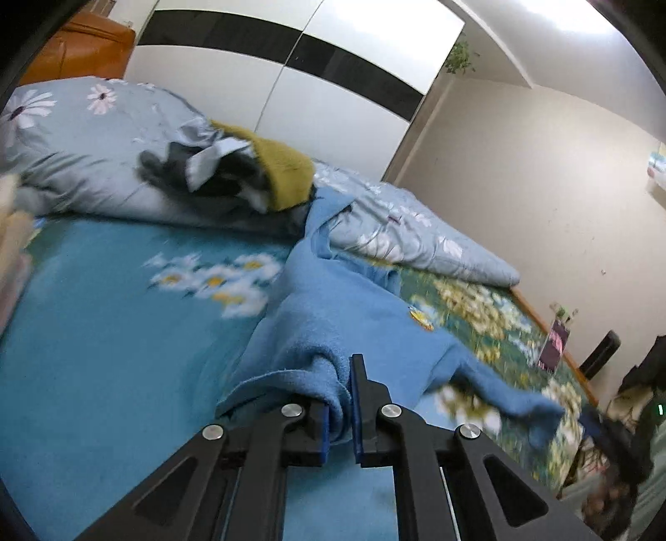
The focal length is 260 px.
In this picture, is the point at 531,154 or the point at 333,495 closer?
the point at 333,495

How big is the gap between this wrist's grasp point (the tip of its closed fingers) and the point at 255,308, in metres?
0.225

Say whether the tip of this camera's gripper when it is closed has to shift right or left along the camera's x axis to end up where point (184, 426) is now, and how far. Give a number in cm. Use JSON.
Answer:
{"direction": "left", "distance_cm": 13.2}

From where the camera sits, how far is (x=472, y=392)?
0.347 m

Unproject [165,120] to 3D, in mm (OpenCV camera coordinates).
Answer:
(-693, -702, 685)

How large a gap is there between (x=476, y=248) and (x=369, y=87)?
4.518 feet

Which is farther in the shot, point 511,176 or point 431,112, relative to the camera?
point 431,112

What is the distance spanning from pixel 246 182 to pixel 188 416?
34.6 cm

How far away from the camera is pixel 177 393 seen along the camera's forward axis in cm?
19.3

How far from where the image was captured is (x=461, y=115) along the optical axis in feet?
7.763

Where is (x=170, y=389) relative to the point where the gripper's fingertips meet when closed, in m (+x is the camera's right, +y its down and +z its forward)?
(-0.156, 0.056, 0.062)

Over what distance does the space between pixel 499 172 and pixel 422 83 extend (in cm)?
123.1

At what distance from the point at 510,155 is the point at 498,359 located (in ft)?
8.241

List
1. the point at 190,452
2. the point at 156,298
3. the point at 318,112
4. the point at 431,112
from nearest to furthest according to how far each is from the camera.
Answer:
the point at 190,452 < the point at 156,298 < the point at 318,112 < the point at 431,112

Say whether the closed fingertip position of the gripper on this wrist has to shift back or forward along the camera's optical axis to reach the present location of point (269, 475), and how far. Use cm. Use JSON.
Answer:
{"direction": "back", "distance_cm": 8.2}

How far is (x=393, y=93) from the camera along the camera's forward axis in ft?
4.689

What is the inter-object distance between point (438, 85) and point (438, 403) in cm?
410.1

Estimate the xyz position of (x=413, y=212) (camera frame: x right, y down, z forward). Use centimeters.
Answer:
(36.0, -38.0, 112.5)

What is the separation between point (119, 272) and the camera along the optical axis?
0.259 metres

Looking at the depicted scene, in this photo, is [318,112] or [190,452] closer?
[190,452]

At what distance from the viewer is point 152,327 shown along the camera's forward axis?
232 millimetres

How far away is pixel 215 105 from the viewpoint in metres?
1.163

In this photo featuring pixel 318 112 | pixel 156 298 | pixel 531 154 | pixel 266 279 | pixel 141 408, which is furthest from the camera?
pixel 531 154

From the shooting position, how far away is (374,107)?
148.2cm

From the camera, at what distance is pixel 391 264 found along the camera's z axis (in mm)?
611

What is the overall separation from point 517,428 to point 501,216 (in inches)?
92.11

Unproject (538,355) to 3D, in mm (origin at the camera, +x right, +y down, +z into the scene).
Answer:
(609, 188, 575)
